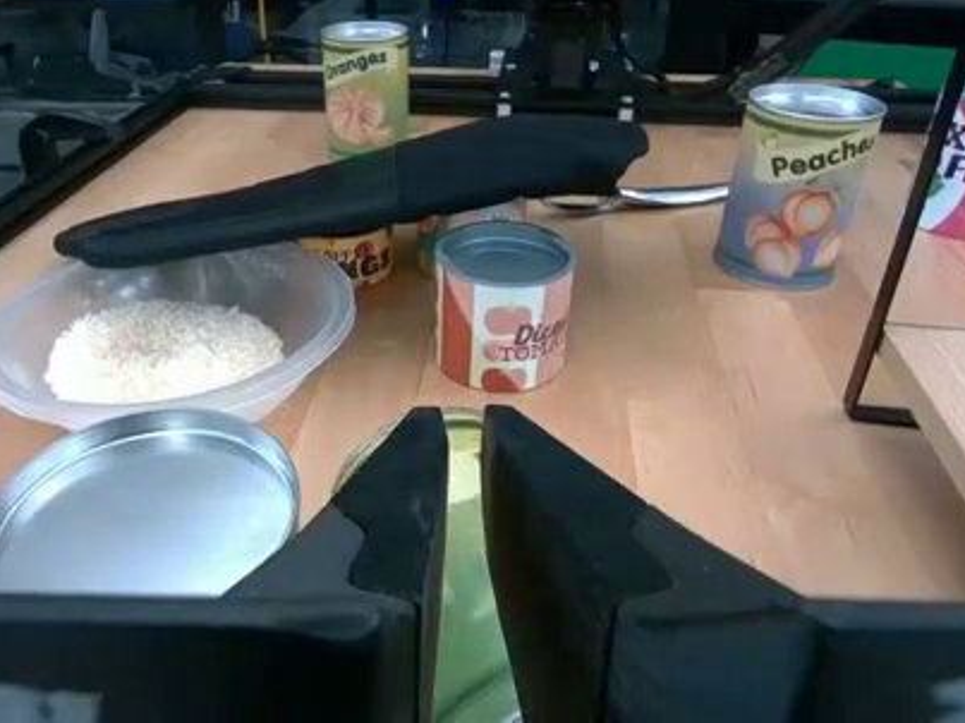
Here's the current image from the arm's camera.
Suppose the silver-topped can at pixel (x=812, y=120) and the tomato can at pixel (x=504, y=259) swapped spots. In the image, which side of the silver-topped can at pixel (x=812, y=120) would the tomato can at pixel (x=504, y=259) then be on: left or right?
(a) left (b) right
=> b
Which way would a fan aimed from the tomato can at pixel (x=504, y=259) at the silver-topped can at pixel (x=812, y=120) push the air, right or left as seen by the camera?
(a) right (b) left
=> a
